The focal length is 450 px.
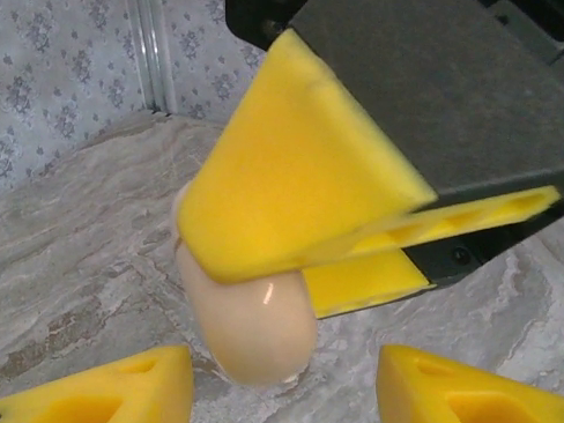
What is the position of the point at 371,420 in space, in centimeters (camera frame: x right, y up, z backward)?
(6.7, -15.6, -34.5)

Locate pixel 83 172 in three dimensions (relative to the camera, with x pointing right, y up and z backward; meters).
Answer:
(-0.268, 0.052, -0.602)

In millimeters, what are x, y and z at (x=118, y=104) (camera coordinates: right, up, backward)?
(-272, 178, -740)

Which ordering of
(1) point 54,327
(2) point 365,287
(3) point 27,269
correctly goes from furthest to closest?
(3) point 27,269 > (1) point 54,327 > (2) point 365,287

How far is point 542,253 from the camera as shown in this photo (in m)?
0.50

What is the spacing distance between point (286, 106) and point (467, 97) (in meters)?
0.03

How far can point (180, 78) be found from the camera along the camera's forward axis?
79.0 centimetres

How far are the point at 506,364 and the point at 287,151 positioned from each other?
395 mm

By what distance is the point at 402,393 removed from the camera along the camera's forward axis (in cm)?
7.4

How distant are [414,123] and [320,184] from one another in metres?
0.02

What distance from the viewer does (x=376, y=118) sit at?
65 mm

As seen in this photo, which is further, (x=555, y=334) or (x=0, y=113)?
(x=0, y=113)

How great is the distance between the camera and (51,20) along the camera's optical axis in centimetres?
58.4

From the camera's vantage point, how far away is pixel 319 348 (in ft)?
1.29

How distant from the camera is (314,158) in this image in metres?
0.07

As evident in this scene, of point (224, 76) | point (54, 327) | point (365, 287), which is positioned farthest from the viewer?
point (224, 76)

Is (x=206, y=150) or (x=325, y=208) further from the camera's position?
(x=206, y=150)

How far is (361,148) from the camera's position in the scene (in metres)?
0.06

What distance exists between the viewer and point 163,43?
757mm

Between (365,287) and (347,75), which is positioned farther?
(365,287)

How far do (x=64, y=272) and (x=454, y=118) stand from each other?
1.538ft

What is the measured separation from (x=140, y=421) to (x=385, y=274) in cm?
8.3

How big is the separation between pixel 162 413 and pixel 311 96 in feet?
0.18
